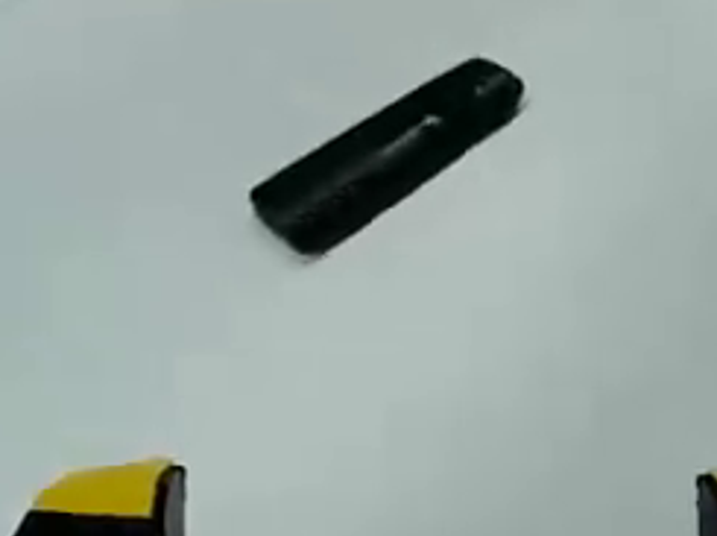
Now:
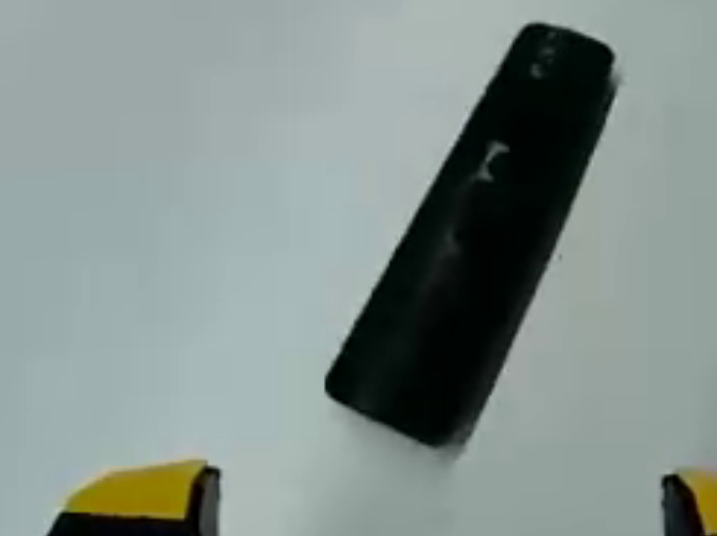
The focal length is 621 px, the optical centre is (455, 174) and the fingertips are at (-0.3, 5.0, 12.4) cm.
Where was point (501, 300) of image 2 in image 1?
[381, 194]
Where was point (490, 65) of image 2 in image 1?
[440, 70]
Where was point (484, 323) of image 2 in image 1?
[366, 201]
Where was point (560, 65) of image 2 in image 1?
[494, 90]
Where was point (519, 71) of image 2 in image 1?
[463, 84]
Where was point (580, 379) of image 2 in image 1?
[413, 256]
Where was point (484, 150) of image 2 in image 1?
[421, 117]
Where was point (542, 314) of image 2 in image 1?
[406, 215]
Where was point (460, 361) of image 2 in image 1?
[340, 208]
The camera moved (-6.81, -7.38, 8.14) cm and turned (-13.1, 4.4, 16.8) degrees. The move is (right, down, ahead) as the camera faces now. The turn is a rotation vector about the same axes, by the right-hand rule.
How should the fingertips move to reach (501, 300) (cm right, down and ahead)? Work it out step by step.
In image 1: (381, 194)
Lens distortion: small
Corrected for the turn = (381, 194) rotated by (13.1, -4.4, -16.8) degrees = (319, 80)
Disparity in y = 80 - 300 = -220 px
Pixels from centre = 80 - 174 = -94 px
Depth = (focal length * move down - pixels from centre * move ahead) / disparity = (621 * (-7.38) - (-94) * 8.14) / (-220) = (-4582.98 - (-765.16)) / (-220) = -3817.82 / (-220) = 17.4 cm
Right of the camera = (x - centre x) * depth / focal length = (501 - 455) * 17.4 / 621 = 1.3 cm
Down from the camera = (y - centre y) * depth / focal length = (300 - 174) * 17.4 / 621 = 3.5 cm
From the fingertips = (right, down, depth) - fingertips = (1.3, 3.5, 17.4) - (-0.3, 5.0, 12.4) = (1.6, -1.5, 5.0) cm
Between the fingers? no
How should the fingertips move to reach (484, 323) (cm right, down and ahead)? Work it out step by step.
In image 1: (366, 201)
Lens distortion: small
Corrected for the turn = (366, 201) rotated by (13.1, -4.4, -16.8) degrees = (307, 92)
Disparity in y = 92 - 323 = -231 px
Pixels from centre = 92 - 174 = -82 px
Depth = (focal length * move down - pixels from centre * move ahead) / disparity = (621 * (-7.38) - (-82) * 8.14) / (-231) = (-4582.98 - (-667.48)) / (-231) = -3915.5 / (-231) = 17.0 cm
Right of the camera = (x - centre x) * depth / focal length = (484 - 455) * 17.0 / 621 = 0.8 cm
Down from the camera = (y - centre y) * depth / focal length = (323 - 174) * 17.0 / 621 = 4.1 cm
From the fingertips = (right, down, depth) - fingertips = (0.8, 4.1, 17.0) - (-0.3, 5.0, 12.4) = (1.1, -0.9, 4.6) cm
Between the fingers? no
